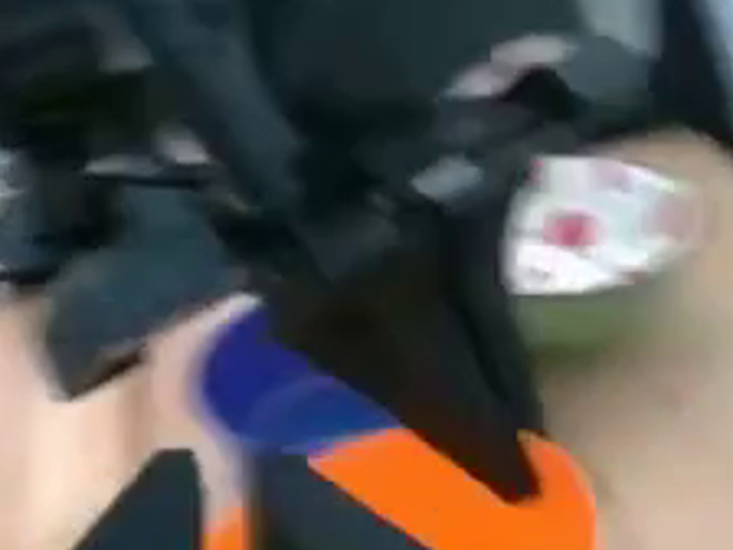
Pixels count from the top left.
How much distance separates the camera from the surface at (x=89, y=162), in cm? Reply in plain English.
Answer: The depth is 61.9 cm.
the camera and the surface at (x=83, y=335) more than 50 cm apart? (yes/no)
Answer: No.
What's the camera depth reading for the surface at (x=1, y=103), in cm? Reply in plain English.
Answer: 55.6 cm or so.
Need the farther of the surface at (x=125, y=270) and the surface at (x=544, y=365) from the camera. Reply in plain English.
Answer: Probably the surface at (x=544, y=365).
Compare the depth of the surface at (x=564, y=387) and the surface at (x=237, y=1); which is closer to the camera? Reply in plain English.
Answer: The surface at (x=237, y=1).
